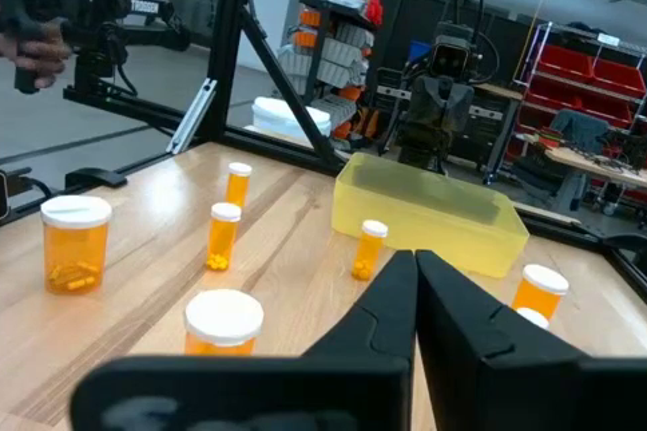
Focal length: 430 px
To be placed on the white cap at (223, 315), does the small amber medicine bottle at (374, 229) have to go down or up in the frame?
down
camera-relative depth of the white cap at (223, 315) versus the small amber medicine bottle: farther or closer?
closer
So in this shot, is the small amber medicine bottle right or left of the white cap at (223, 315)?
right
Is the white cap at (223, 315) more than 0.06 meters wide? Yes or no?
No
